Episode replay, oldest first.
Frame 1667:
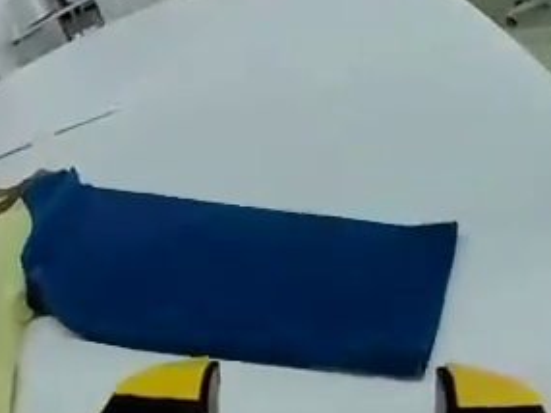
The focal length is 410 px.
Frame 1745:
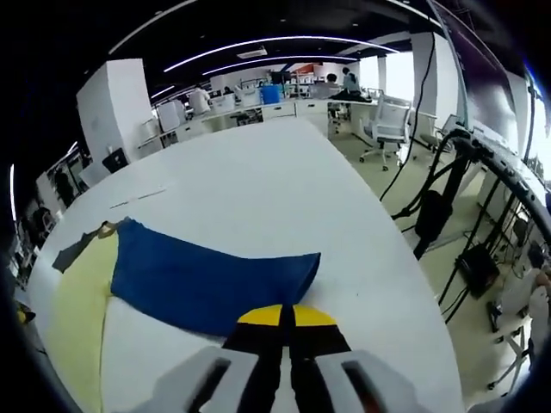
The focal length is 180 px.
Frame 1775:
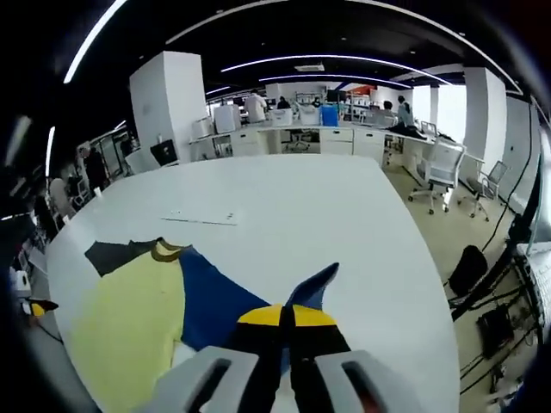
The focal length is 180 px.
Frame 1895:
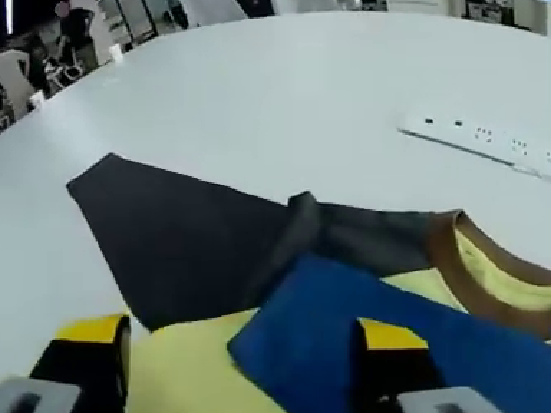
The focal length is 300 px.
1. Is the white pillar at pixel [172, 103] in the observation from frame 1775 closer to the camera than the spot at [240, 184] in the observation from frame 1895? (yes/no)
No
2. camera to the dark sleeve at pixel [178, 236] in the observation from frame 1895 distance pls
247 millimetres
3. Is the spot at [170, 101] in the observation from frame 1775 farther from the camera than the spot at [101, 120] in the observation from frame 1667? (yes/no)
Yes
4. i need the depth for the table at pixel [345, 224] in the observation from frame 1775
413 millimetres
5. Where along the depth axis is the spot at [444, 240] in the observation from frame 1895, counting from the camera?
179 millimetres
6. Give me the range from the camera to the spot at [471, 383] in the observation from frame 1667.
88 millimetres
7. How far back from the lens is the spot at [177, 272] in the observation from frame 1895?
219 millimetres
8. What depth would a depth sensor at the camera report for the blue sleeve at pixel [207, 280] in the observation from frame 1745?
195 millimetres
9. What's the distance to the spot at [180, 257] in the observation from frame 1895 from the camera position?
229 millimetres
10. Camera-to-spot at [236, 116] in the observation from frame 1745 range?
3858 millimetres
